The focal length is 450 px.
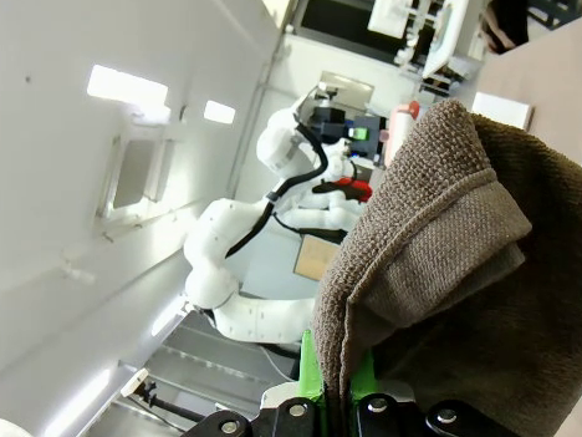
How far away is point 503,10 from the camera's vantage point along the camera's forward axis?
84.95 inches

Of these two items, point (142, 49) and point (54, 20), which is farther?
point (142, 49)

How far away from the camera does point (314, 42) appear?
17.742ft

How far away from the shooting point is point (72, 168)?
2.470 metres

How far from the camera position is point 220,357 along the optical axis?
477.5 centimetres

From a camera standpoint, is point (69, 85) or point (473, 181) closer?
point (473, 181)

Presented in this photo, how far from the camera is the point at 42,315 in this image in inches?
98.07

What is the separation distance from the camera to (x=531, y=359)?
0.405 feet

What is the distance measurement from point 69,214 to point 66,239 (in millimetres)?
161

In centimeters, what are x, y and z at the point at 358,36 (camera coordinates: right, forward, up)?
(83.1, 538.3, 228.7)

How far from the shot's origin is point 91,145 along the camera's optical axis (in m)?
2.585

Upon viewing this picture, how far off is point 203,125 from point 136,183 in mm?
1128

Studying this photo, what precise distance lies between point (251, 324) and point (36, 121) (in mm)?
1709

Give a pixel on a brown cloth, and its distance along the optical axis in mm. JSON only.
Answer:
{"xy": [481, 273], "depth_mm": 103}

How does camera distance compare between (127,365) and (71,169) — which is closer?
(71,169)

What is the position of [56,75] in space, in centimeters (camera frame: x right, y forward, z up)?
(-121.9, 206.3, 73.2)

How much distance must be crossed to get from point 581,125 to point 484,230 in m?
0.595

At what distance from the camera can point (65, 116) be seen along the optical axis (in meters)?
2.253
